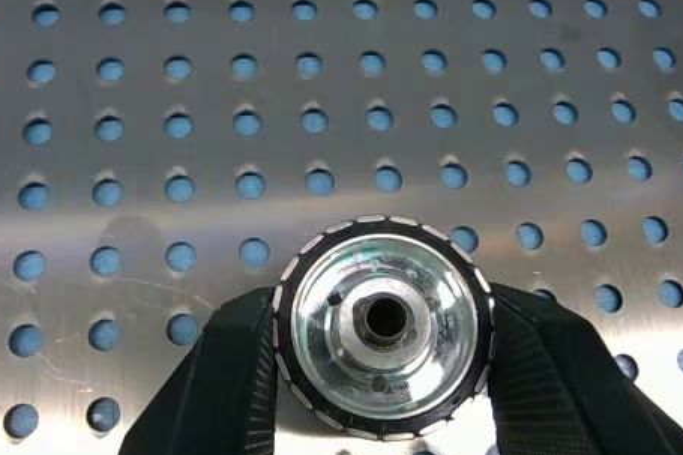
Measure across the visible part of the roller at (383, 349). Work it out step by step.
Real size ≈ 3.5 cm
Opposite edges: (383, 216), (383, 439)
Size in the image = 439 - 216 = 223 px
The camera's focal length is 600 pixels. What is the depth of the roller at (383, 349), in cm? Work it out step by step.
Distance from the camera = focal length · real size / size in the image = 600 · 3.5 / 223 = 9.4 cm
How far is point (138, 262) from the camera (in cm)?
13.6
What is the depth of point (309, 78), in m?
0.158
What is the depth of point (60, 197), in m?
0.140
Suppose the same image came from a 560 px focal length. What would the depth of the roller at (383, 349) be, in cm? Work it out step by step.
Distance from the camera = focal length · real size / size in the image = 560 · 3.5 / 223 = 8.8 cm
